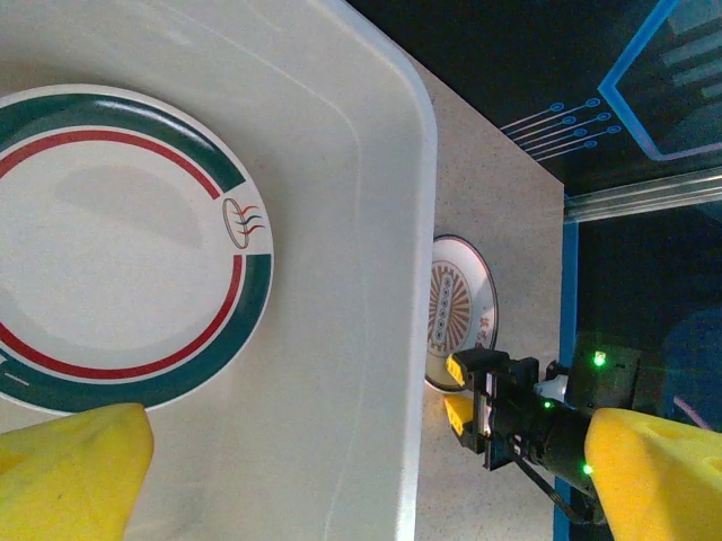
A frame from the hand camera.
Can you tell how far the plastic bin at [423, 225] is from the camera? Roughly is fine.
23 cm.
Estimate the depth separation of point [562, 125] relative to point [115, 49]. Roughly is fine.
40 cm.
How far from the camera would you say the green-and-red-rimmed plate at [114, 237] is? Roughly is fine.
26 cm.
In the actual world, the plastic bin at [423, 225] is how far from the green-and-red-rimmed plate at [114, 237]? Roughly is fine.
18 cm.
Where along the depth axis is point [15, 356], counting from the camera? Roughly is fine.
21 cm.
